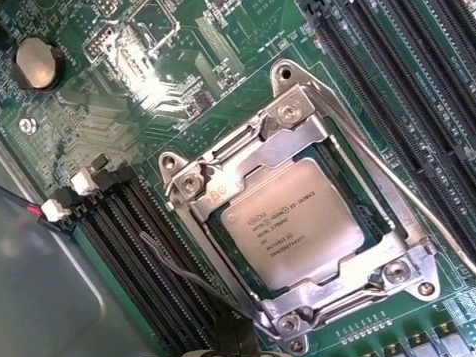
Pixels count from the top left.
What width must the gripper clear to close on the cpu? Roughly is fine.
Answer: 0.04m
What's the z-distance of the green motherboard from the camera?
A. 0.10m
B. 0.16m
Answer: B.
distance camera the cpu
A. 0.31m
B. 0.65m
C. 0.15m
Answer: C.
